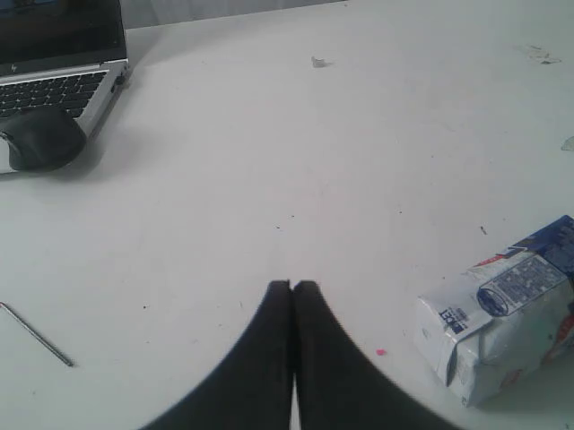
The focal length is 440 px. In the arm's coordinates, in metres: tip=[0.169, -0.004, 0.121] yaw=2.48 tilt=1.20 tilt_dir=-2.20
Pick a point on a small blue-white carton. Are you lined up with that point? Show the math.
Small blue-white carton: pixel (498, 323)
Spot straight below the gripper: below the picture
Error right in the picture ≈ 0.083 m
Error up in the picture ≈ 0.037 m
Picture right, in the arm's axes = (cos(yaw), sin(yaw)) = (cos(2.48), sin(2.48)) = (-0.789, 0.614)
Picture up, in the arm's axes = (-sin(yaw), cos(yaw)) = (-0.614, -0.789)
Move = error right × picture right + error up × picture up = 0.083 × (-0.789, 0.614) + 0.037 × (-0.614, -0.789) = (-0.088, 0.022) m
Goal = tip + move = (0.169, -0.004) + (-0.088, 0.022) = (0.081, 0.018) m
Distance to move = √((-0.088)² + 0.022²) = 0.091 m
Lined up (within 0.02 m)? 0.091 ≥ 0.02, so no
